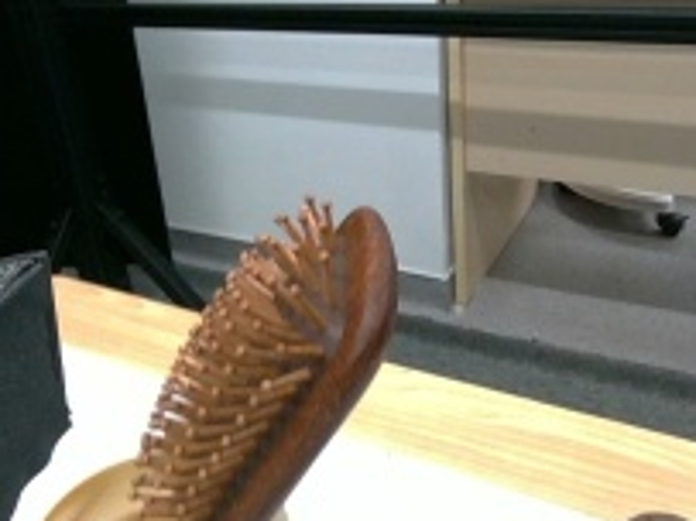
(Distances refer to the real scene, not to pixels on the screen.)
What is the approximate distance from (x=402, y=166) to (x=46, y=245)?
80.3cm

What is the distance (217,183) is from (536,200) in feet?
2.92

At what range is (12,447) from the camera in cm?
8.2

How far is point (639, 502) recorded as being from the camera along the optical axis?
40.2 cm

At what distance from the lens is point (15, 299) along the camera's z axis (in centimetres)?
8.4

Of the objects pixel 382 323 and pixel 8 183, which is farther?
pixel 8 183

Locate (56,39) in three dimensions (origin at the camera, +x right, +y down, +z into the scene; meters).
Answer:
(-0.551, -0.419, 1.381)

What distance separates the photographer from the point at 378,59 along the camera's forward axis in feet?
4.69

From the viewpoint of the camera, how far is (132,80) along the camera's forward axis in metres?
1.40

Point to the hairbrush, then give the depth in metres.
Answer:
(272, 395), 0.188 metres

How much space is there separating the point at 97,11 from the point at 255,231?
0.63m

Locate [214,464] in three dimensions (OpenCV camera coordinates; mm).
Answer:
(-36, 54, 200)

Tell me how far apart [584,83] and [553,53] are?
0.253 ft

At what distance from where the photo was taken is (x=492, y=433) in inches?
17.88

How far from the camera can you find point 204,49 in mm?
1608

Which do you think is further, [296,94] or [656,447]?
[296,94]

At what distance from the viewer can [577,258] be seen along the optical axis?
178.2cm

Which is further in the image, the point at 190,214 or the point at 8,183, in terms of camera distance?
the point at 190,214
